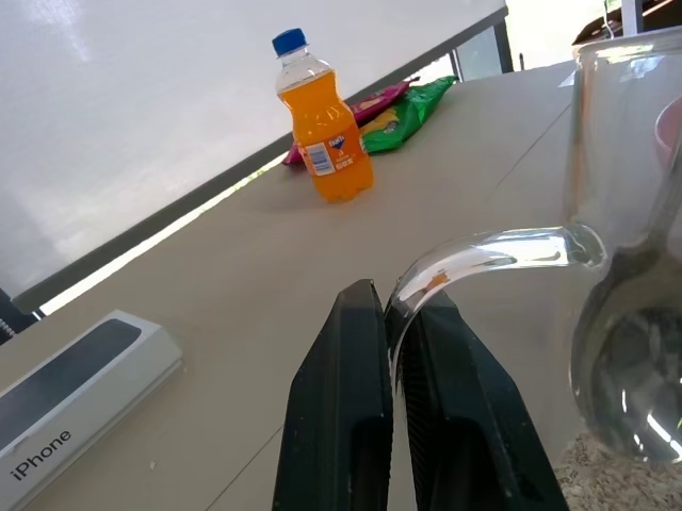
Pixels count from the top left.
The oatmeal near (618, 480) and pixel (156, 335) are 0.248 m apart.
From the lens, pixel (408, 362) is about 0.078 m away.
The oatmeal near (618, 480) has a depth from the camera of 0.128 m.
